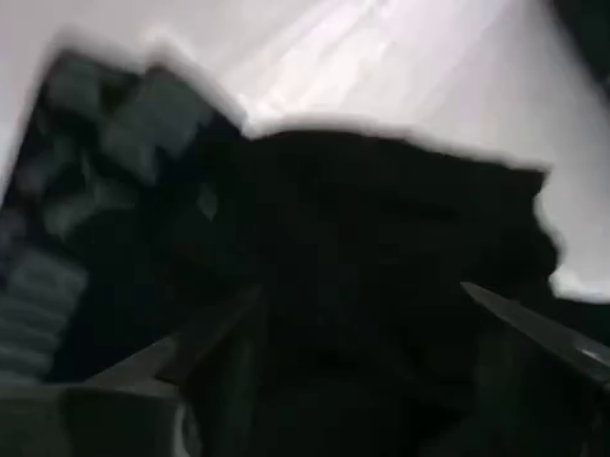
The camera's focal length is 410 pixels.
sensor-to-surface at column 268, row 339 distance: 19.3 centimeters
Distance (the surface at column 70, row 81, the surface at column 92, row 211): 6.4 centimeters
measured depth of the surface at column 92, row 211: 18.3 centimeters
